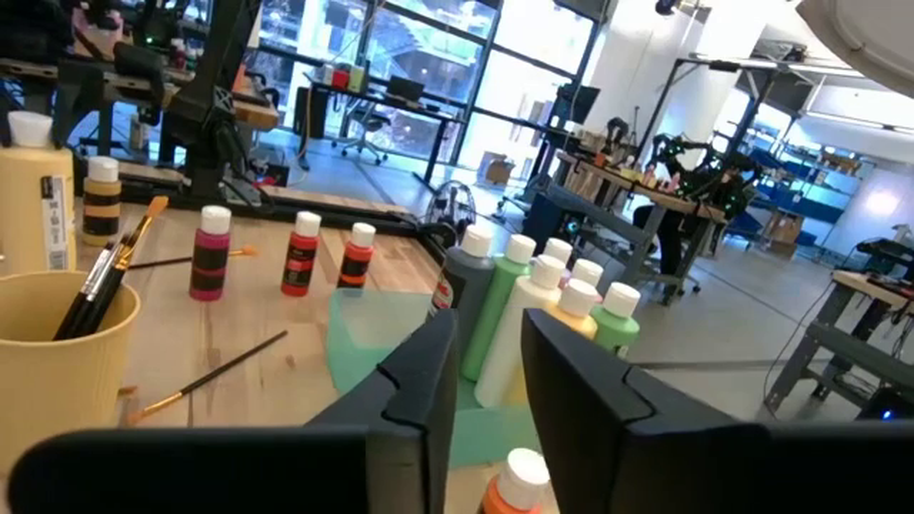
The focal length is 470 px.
Does the end effector need a leftward or rightward shift to align with the small paint bottle near <214, 237>? Reply in plain English.
The answer is left.
fingers -> the white cap near <521, 484>: lateral, vertical, depth? Reply in plain English.
Should be 2.7 centimetres right, 15.8 centimetres down and 10.1 centimetres forward.
